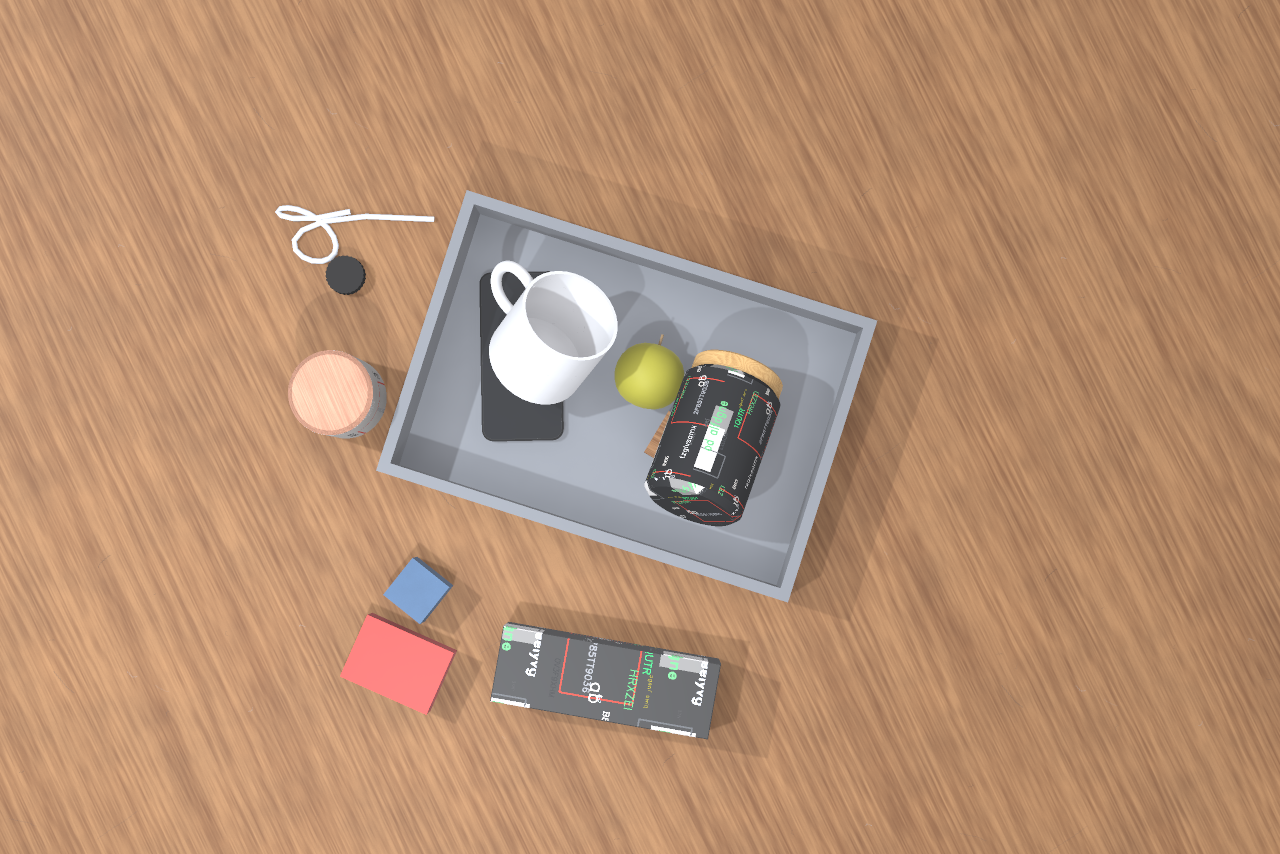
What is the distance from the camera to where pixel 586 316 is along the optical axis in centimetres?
207.4

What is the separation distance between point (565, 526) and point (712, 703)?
202 mm

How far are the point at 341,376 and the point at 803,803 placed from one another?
56.8 cm

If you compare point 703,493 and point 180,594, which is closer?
point 703,493

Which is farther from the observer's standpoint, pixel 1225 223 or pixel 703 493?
pixel 1225 223

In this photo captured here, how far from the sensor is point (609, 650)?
6.689ft

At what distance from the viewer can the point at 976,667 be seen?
2109 mm

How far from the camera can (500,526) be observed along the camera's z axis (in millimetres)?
2117

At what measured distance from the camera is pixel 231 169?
6.985ft

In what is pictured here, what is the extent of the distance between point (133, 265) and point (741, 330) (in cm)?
55.9

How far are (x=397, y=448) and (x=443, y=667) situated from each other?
200mm

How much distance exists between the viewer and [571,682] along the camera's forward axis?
2.038 metres

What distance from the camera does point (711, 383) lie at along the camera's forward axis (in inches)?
79.62

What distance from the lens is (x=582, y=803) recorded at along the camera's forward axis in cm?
210.8

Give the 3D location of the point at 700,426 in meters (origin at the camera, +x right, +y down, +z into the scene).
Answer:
(0.052, 0.000, 2.007)

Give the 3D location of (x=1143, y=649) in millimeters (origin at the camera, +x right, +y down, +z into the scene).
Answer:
(457, 202, 2108)

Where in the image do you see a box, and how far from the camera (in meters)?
(606, 680), 2.038 meters
